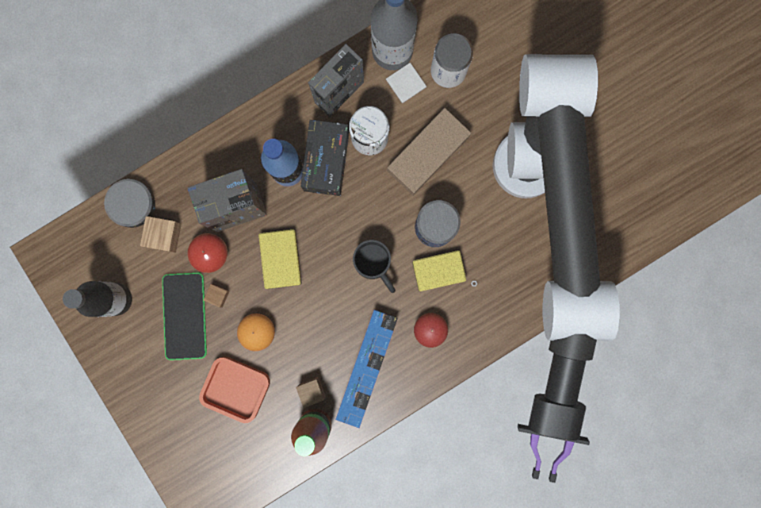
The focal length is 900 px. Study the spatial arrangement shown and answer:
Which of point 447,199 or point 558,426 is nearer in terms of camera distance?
point 558,426

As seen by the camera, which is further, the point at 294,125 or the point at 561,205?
the point at 294,125

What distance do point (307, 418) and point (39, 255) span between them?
588mm

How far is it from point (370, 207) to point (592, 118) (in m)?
0.44

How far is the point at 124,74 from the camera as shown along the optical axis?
7.523 ft

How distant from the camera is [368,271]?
1626 mm

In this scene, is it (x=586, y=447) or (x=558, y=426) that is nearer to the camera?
(x=558, y=426)

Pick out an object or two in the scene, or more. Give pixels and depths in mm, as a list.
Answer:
- bottle (282, 162): 1464 mm

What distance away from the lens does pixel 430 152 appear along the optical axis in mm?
1597

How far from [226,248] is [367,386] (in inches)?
13.71

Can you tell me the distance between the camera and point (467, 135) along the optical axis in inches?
62.96

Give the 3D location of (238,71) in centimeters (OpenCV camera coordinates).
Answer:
(-36.3, -46.4, 229.4)

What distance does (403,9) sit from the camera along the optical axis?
4.614 ft

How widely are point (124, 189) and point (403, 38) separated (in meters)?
0.56

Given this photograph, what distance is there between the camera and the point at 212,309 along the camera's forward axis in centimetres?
162.6

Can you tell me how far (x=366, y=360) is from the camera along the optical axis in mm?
1582

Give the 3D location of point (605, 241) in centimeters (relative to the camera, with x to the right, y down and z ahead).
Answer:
(40.8, -2.2, 163.4)

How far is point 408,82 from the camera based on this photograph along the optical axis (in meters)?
1.64
